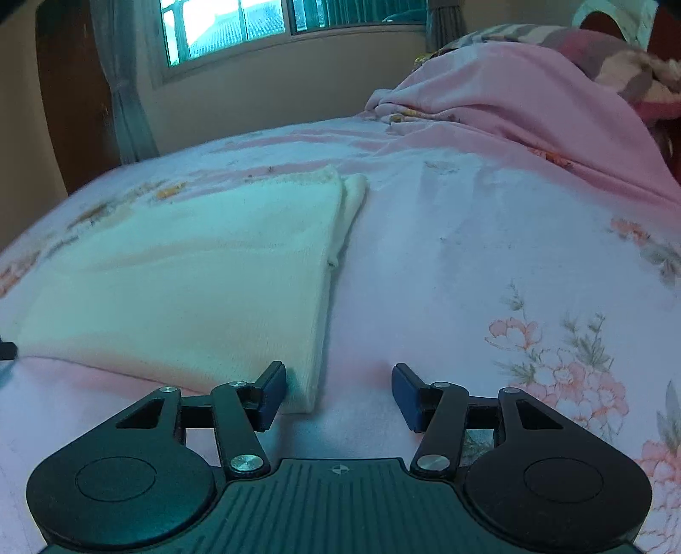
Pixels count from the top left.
### What's the distance from my viewpoint to the pink blanket located at <531, 98> (centimetres)? Tell me briefly.
Roughly 34.2cm.

### What's the distance from my viewpoint to pixel <325, 437> (centimetres)? Tell me briefly.
Roughly 12.1cm.

### What's the distance from my viewpoint to pixel <484, 218> (centimetres)? Tell me briefly.
Roughly 25.0cm.

### What's the distance from my viewpoint to pixel <595, 252> (centimetres)? Tell me briefly.
Roughly 20.1cm.

### What's the distance from my viewpoint to pixel <170, 184> (centimetres)? Tell me briefly.
Roughly 52.7cm.

